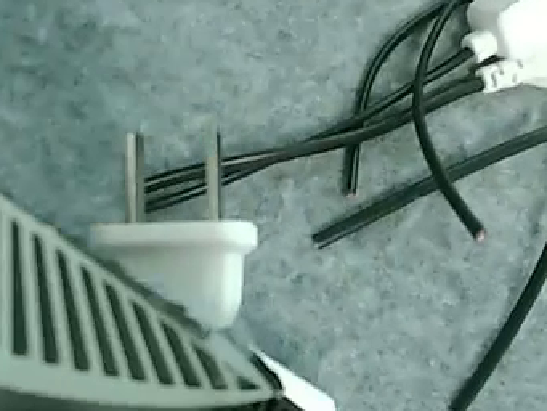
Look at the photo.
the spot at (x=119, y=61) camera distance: 25cm
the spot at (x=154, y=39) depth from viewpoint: 26cm
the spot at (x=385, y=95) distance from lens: 26cm
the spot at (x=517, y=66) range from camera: 26cm
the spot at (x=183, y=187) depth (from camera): 24cm
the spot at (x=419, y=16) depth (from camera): 27cm
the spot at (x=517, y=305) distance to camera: 24cm
